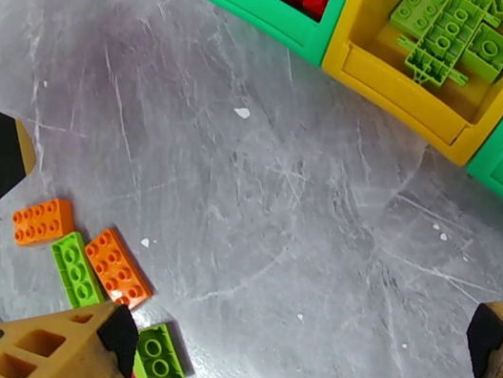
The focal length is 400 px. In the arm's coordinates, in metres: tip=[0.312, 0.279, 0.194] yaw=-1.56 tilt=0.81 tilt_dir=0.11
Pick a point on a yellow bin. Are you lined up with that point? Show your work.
Yellow bin: at (389, 98)
Where the gripper would land if lowered vertically: (329, 288)
Error right in the picture ≈ 0.043 m
Error up in the picture ≈ 0.122 m
Picture right, in the arm's axes = (cos(yaw), sin(yaw)) = (cos(-1.56), sin(-1.56)) = (0.011, -1.000)
Picture up, in the arm's axes = (-sin(yaw), cos(yaw)) = (1.000, 0.011)
Move = error right × picture right + error up × picture up = 0.043 × (0.011, -1.000) + 0.122 × (1.000, 0.011) = (0.122, -0.042) m
New position = tip + move = (0.312, 0.279) + (0.122, -0.042) = (0.434, 0.237) m
Distance to move = √(0.122² + (-0.042)²) = 0.129 m
Lined up (within 0.02 m)? 0.129 ≥ 0.02, so no
